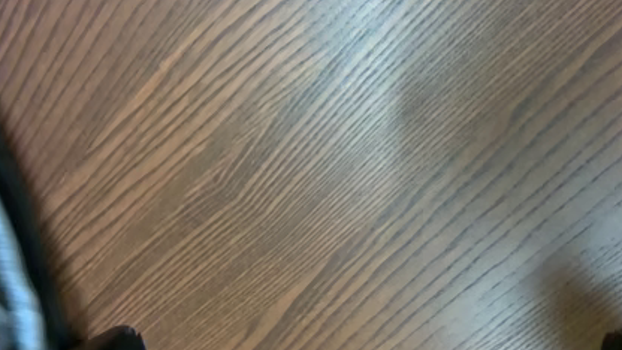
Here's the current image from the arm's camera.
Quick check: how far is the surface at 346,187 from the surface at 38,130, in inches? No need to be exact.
It comes to 9 inches.
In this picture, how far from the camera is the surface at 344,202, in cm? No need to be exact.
I'd say 31 centimetres.
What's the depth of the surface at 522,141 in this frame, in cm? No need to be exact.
About 27 centimetres.
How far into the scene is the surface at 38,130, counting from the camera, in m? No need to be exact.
Approximately 0.36 metres.
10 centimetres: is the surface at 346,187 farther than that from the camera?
Yes
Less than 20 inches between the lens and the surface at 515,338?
Yes
